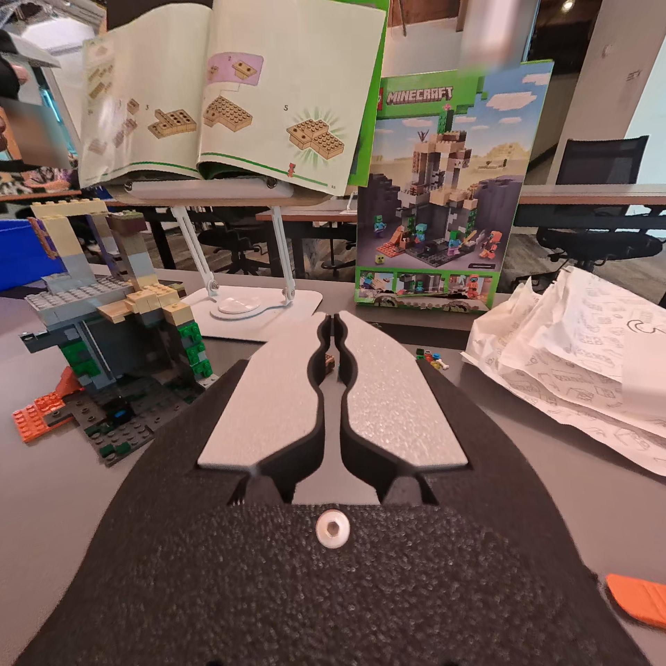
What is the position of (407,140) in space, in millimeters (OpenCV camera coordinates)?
(86, -224, 326)

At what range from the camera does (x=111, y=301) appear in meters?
0.24

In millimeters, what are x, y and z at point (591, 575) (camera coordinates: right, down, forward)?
(130, 121, 140)

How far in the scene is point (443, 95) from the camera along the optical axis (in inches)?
11.88

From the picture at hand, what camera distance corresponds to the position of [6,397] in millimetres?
271

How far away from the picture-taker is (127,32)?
32.2cm

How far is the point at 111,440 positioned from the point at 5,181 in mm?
3590

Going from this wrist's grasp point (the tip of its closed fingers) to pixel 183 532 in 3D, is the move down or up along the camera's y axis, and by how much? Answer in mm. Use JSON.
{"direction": "down", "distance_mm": 44}

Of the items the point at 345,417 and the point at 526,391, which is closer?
the point at 345,417

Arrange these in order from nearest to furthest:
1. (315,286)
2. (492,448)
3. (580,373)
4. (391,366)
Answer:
1. (492,448)
2. (391,366)
3. (580,373)
4. (315,286)

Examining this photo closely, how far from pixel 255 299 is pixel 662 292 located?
300.3 centimetres

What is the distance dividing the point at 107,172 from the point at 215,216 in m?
1.59

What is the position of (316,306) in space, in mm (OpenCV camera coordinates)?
(-25, -40, 422)

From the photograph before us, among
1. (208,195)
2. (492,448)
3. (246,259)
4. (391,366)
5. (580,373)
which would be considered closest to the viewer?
(492,448)

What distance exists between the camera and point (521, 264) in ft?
8.81

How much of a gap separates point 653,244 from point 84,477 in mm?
2320

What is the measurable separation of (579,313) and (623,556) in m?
0.21

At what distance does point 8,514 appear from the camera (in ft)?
0.58

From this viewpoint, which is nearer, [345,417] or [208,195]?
[345,417]

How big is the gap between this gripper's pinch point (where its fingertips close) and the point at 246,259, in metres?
2.53

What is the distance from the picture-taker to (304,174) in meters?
0.27

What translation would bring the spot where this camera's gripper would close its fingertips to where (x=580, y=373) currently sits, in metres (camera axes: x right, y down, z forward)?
(0.203, 0.042, 0.086)

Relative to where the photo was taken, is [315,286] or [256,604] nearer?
[256,604]

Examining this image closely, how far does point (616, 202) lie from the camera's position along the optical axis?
1.23 metres

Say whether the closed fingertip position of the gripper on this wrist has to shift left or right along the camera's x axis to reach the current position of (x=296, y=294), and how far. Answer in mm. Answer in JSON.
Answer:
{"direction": "left", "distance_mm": 61}

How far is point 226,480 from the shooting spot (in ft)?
0.20

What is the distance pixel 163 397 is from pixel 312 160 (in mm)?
264
